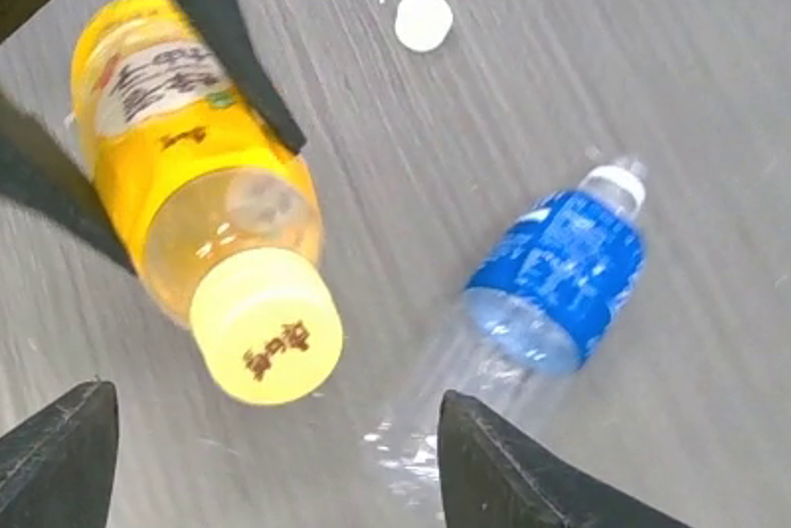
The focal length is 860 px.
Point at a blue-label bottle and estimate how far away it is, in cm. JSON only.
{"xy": [554, 277], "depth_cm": 38.7}
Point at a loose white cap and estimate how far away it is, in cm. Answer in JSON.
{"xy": [420, 20], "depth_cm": 48.9}
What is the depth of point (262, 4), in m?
0.50
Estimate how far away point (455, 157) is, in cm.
47.2
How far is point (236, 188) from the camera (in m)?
0.20
